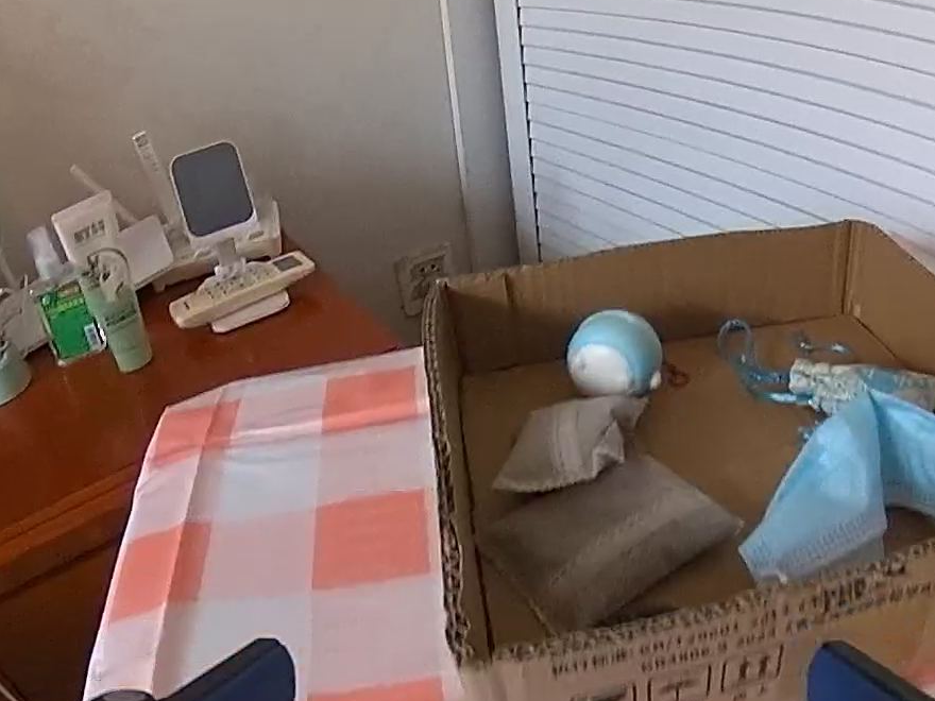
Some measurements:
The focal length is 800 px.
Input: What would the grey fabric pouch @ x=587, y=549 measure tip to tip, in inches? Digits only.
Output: 3.2
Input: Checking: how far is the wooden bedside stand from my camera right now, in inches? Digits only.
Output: 19.3
